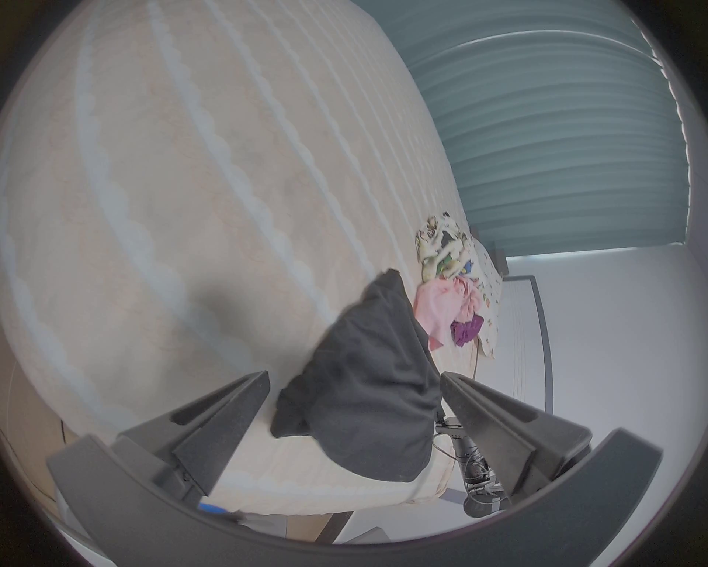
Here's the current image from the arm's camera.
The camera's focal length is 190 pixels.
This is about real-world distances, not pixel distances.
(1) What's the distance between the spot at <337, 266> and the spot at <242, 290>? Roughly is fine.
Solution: 4 inches.
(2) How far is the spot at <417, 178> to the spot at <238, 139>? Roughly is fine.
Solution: 16 inches.
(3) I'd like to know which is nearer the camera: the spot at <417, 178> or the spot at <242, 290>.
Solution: The spot at <242, 290>.
